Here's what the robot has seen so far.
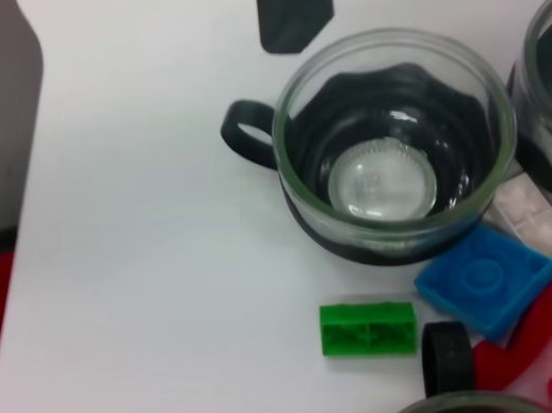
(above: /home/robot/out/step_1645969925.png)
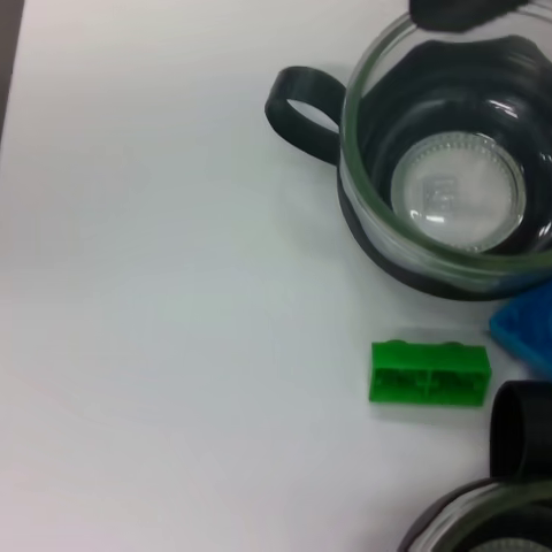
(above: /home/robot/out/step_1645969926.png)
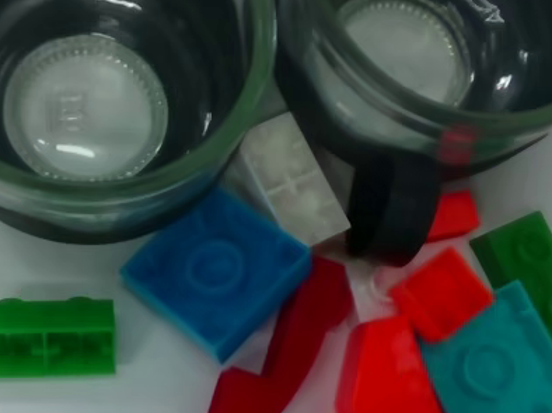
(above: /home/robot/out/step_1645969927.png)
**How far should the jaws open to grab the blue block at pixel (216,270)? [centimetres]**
Maybe 3.2 centimetres.

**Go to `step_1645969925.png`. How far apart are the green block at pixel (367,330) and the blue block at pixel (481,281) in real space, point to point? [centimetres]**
~4.3 centimetres

